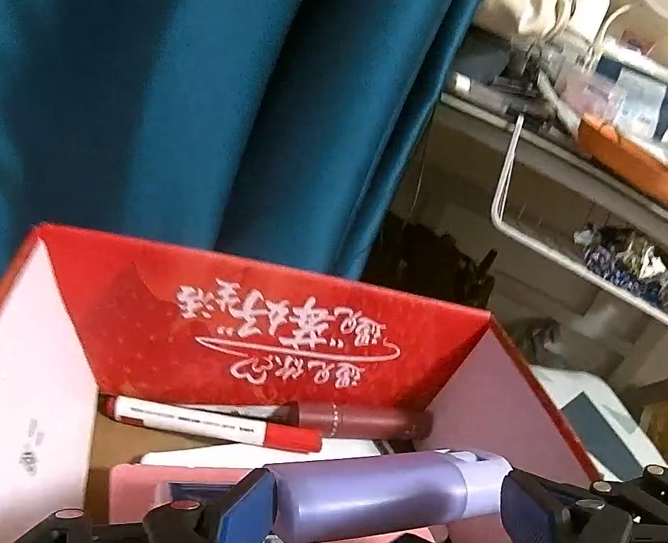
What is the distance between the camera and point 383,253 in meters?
0.89

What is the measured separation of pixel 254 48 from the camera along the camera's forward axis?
33.3cm

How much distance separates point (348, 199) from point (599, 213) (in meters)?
0.39

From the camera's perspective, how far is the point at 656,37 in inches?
30.95

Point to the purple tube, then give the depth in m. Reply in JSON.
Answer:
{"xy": [377, 500], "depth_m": 0.144}

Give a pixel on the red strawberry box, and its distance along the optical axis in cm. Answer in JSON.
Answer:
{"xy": [9, 415], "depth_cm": 19.4}

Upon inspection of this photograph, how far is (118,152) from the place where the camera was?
350 mm

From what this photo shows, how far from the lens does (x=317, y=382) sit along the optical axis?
1.159ft

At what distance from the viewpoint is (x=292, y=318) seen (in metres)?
0.33

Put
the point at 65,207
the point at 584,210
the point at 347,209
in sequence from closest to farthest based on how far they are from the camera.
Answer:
the point at 65,207
the point at 347,209
the point at 584,210

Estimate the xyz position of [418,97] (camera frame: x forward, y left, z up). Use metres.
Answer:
(0.477, -0.075, 0.166)

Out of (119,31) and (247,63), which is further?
(247,63)

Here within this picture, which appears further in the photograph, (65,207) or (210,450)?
(65,207)

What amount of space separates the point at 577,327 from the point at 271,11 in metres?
1.04

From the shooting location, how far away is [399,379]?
0.37 m

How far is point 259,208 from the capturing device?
17.18 inches

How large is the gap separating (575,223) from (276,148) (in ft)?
1.42

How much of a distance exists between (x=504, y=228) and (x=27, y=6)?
47.0 cm

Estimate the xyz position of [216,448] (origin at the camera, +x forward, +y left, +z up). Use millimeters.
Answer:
(316, 76, -109)
